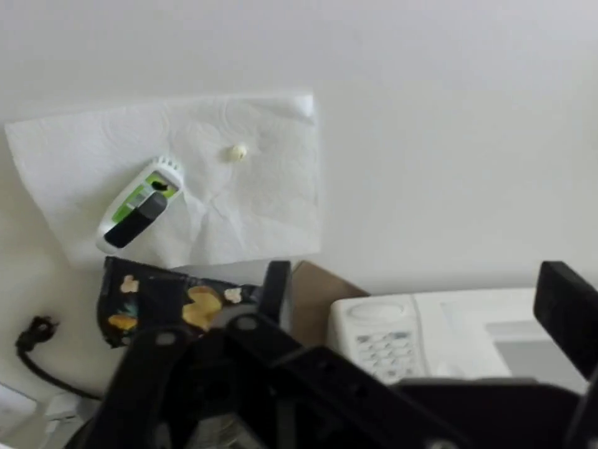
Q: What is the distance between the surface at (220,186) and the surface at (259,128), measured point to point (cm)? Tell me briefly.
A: Best guess: 7.4 centimetres.
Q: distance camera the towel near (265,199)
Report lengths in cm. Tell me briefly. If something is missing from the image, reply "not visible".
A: About 48.7 centimetres.
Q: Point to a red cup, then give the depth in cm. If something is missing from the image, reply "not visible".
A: not visible
